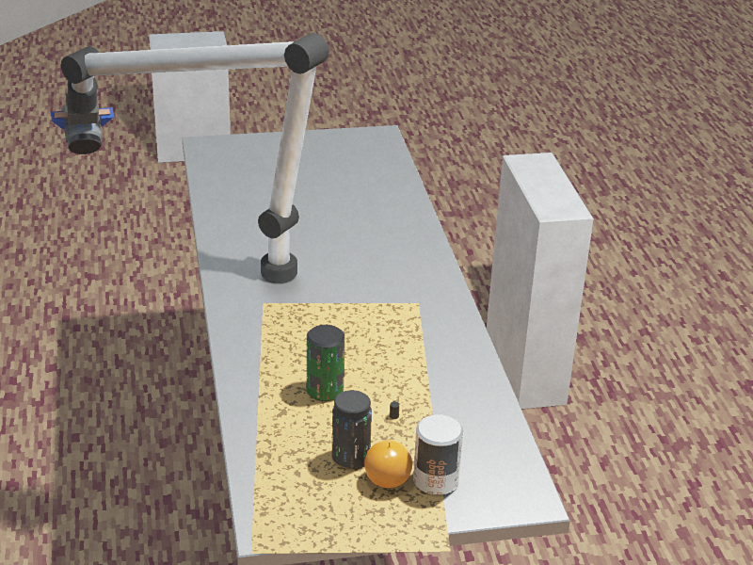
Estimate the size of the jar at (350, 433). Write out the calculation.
Physical span ≈ 12.7 cm
Opposite edges: (350, 467), (352, 390)
Span in pixels = √((352 - 350)² + (467 - 390)²) = 77 px
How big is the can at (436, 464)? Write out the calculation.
Physical span ≈ 12.6 cm
Opposite edges: (434, 494), (440, 416)
Span in pixels = √((440 - 434)² + (494 - 416)²) = 78 px
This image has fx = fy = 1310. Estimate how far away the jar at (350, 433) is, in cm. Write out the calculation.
Distance = focal length × physical span / span in pixels = 1310 × 12.7 / 77 = 216.1 cm
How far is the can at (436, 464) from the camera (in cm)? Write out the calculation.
Distance = focal length × physical span / span in pixels = 1310 × 12.6 / 78 = 211.6 cm
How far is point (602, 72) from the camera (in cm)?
544.3
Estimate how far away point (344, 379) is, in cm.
226.5
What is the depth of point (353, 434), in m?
2.07
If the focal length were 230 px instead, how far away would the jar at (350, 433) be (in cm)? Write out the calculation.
Distance = focal length × physical span / span in pixels = 230 × 12.7 / 77 = 37.9 cm
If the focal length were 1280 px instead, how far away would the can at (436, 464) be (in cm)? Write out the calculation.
Distance = focal length × physical span / span in pixels = 1280 × 12.6 / 78 = 206.8 cm
